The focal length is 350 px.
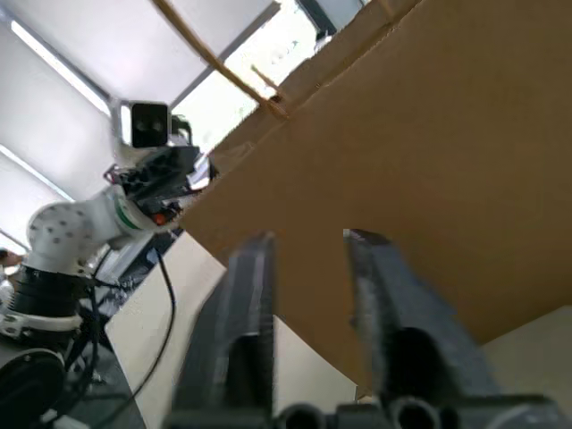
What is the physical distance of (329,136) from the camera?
4.95 inches

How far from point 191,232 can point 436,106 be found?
0.359 ft

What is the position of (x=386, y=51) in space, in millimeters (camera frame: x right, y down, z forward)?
(34, -53, 112)

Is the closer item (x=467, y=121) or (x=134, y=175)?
(x=467, y=121)

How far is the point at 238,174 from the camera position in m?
0.14

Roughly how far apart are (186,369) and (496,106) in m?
0.13

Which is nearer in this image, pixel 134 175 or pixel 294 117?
pixel 294 117

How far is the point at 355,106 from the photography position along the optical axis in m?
0.12

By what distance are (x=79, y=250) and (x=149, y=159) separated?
0.409ft

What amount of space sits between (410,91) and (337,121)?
0.03m

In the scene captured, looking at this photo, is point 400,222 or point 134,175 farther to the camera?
point 134,175

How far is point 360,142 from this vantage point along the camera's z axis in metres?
0.13

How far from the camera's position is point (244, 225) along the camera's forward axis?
0.474 feet

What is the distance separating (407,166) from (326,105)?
38mm

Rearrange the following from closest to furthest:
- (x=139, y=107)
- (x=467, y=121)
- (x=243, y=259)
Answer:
(x=243, y=259) < (x=467, y=121) < (x=139, y=107)

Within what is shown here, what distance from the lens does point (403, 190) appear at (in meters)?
0.13

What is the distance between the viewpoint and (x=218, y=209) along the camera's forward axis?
0.466 ft

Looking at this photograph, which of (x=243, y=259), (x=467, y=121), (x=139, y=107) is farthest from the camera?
(x=139, y=107)

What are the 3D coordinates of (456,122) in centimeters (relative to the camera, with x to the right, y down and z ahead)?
(6.1, -3.2, 12.1)

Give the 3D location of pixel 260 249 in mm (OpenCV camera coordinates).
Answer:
(-5, 8, 83)

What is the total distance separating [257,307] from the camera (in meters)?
0.07

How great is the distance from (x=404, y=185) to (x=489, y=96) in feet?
0.13

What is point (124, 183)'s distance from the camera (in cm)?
31.4
